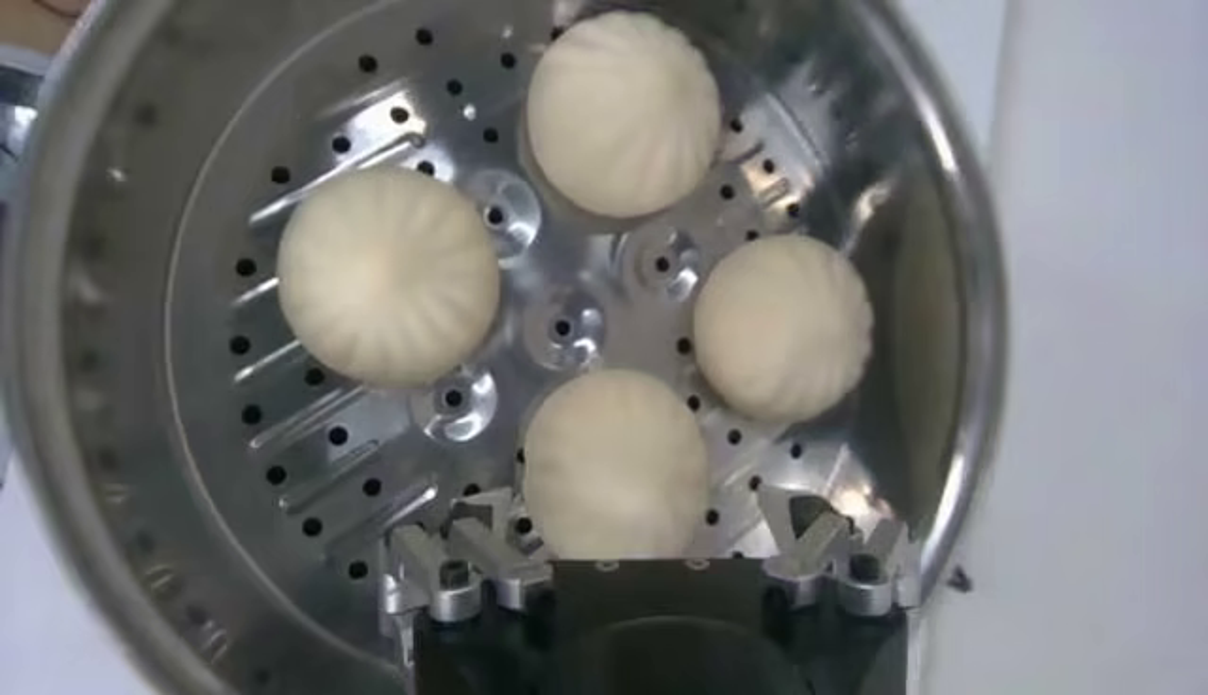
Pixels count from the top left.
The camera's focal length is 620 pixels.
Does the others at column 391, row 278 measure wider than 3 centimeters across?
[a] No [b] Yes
[b] Yes
